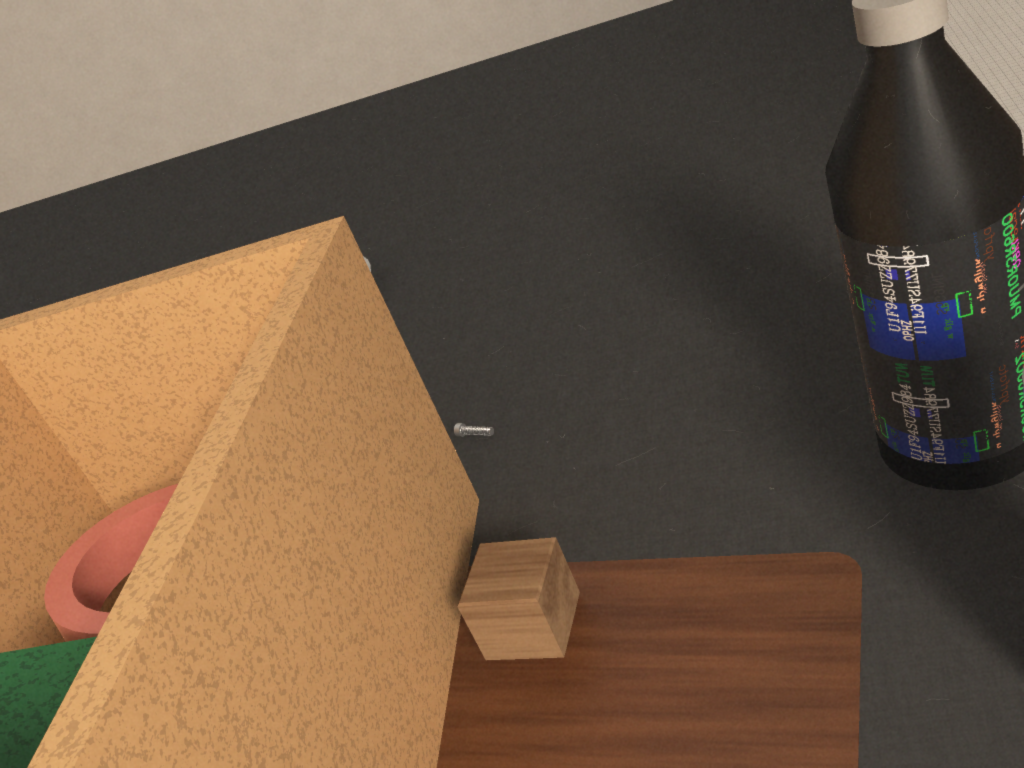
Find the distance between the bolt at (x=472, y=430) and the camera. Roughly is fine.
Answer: Roughly 58 centimetres from the viewpoint.
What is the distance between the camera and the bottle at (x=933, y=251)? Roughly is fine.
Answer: Looks like 37 centimetres.
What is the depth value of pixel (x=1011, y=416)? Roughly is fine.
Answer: 41 centimetres.
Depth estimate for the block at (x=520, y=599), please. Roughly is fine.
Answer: It's roughly 41 centimetres from the lens.
